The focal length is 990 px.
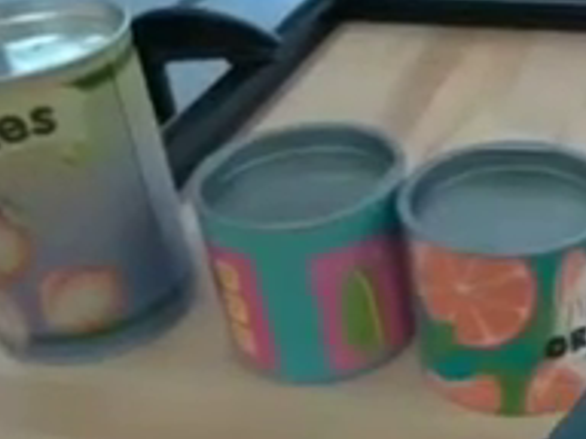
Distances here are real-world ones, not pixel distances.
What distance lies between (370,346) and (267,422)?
3.7cm

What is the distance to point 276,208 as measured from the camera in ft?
1.016

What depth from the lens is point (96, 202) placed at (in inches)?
12.39

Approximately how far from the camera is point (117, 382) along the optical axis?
33.2 centimetres

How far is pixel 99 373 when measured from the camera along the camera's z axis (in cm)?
33.7

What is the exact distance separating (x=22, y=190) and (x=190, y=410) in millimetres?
79

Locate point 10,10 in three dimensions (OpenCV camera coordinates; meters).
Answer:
(-0.084, -0.065, 0.340)

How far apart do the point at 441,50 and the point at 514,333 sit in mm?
378

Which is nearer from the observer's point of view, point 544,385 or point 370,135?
point 544,385

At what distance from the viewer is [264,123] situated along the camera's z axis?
56.5 centimetres

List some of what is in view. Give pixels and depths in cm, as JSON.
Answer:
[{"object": "teal can", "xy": [306, 257], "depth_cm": 28.6}, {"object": "orange can", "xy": [511, 281], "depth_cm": 25.8}]

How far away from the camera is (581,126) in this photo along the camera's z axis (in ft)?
1.685

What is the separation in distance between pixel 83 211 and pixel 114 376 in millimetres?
55

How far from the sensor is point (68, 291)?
32.7cm

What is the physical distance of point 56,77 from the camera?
296mm

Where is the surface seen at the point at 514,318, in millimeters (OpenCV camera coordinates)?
(60, 27, 265)
